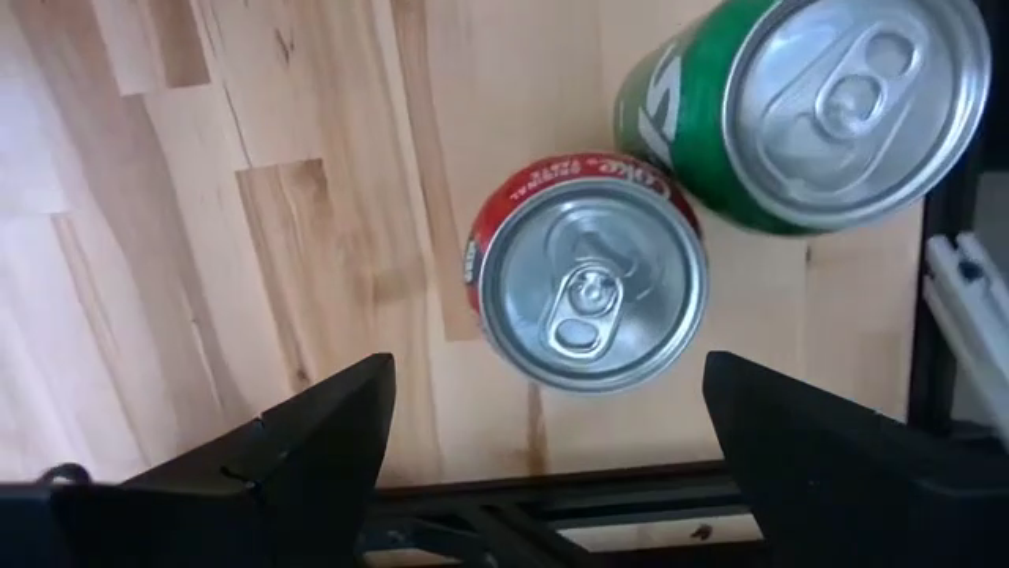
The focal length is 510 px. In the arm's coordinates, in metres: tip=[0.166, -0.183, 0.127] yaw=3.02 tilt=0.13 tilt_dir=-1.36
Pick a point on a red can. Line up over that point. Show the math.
Red can: at (591, 284)
Where the gripper would land: (552, 352)
Gap right in the picture ≈ 0.009 m
Gap up in the picture ≈ 0.016 m
Picture right, in the arm's axes = (cos(yaw), sin(yaw)) = (cos(3.02), sin(3.02)) = (-0.993, 0.121)
Picture up, in the arm's axes = (-sin(yaw), cos(yaw)) = (-0.121, -0.993)
Move = gap right × picture right + gap up × picture up = 0.009 × (-0.993, 0.121) + 0.016 × (-0.121, -0.993) = (-0.011, -0.015) m
Target = tip + move = (0.166, -0.183) + (-0.011, -0.015) = (0.155, -0.198) m
Distance to move = √((-0.011)² + (-0.015)²) = 0.019 m
Lined up before moving (within 0.02 m)? 0.019 < 0.02, so yes
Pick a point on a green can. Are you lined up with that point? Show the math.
Green can: at (820, 101)
Where the gripper would land: (552, 352)
Gap right in the picture ≈ 0.056 m
Gap up in the picture ≈ 0.057 m
Picture right, in the arm's axes = (cos(yaw), sin(yaw)) = (cos(3.02), sin(3.02)) = (-0.993, 0.121)
Picture up, in the arm's axes = (-sin(yaw), cos(yaw)) = (-0.121, -0.993)
Move = gap right × picture right + gap up × picture up = 0.056 × (-0.993, 0.121) + 0.057 × (-0.121, -0.993) = (-0.063, -0.050) m
Target = tip + move = (0.166, -0.183) + (-0.063, -0.050) = (0.103, -0.233) m
Distance to move = √((-0.063)² + (-0.050)²) = 0.080 m
Lined up (within 0.02 m)? 0.080 ≥ 0.02, so no
